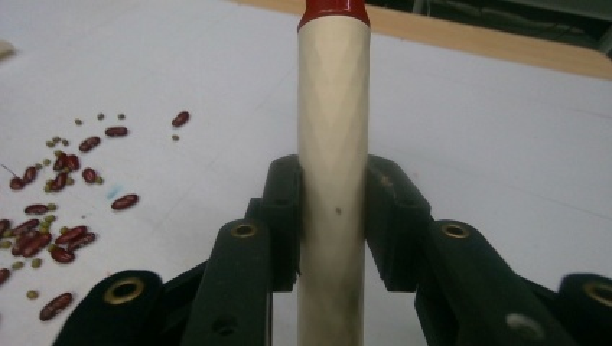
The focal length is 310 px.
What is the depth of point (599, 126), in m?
0.241
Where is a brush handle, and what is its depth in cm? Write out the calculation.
Pixel: (332, 144)
Edges: (303, 180), (364, 180)
Size in pixels = 364 - 303 = 61 px
Physical size ≈ 1.8 cm
Distance = focal length × physical size / size in pixels = 310 × 1.8 / 61 = 9.1 cm
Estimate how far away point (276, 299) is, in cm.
16.9
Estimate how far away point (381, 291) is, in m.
0.171
